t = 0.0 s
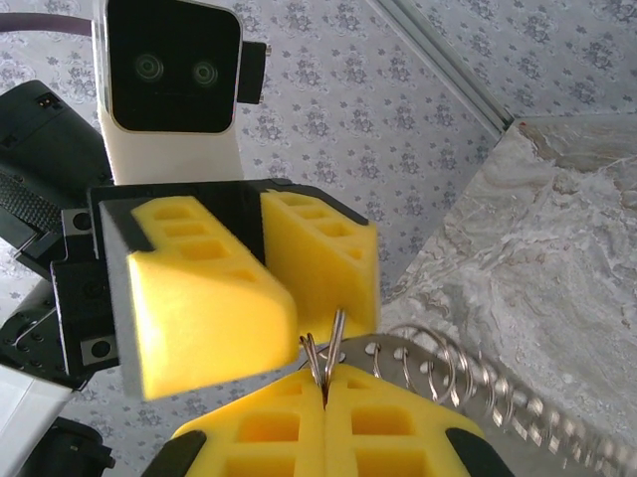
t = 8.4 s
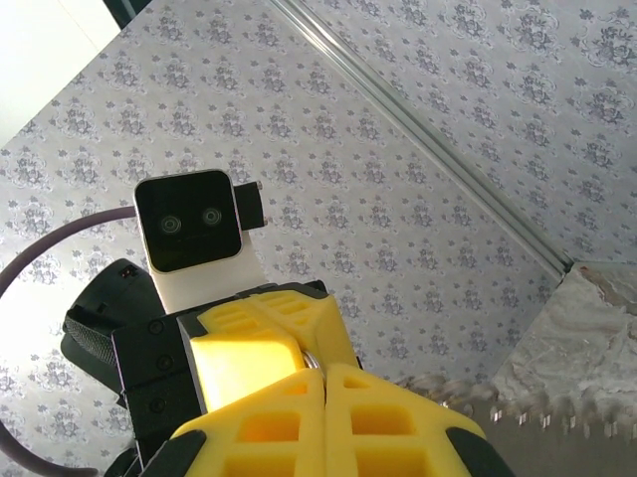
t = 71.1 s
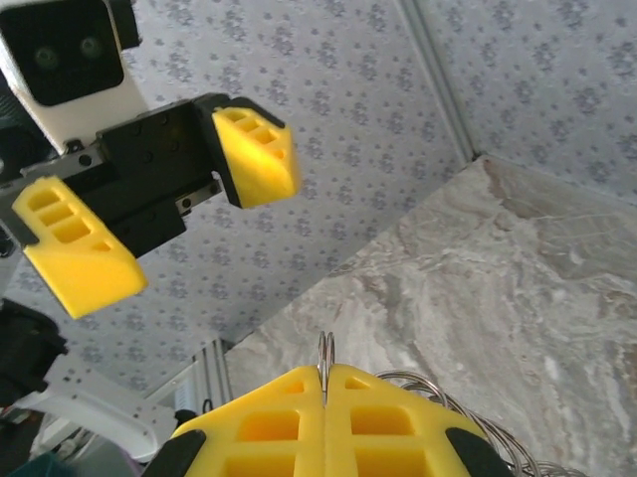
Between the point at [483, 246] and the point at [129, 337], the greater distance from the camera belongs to the point at [129, 337].
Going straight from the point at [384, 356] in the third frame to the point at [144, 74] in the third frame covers 60.7 centimeters.
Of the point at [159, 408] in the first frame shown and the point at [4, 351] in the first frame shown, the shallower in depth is the point at [4, 351] in the first frame shown.
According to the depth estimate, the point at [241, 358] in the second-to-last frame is 10.7 centimeters from the camera.
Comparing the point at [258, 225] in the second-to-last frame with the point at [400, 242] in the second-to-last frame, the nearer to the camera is the point at [258, 225] in the second-to-last frame.
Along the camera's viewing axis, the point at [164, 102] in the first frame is 13.7 centimeters out.
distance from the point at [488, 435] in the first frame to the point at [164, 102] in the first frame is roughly 49.1 centimeters
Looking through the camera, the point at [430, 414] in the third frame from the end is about 6.7 centimeters away.
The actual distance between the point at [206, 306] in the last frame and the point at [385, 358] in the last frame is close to 42.9 centimeters.
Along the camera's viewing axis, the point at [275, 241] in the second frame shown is 72.6 centimeters out.
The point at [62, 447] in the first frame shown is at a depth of 37.9 centimeters.
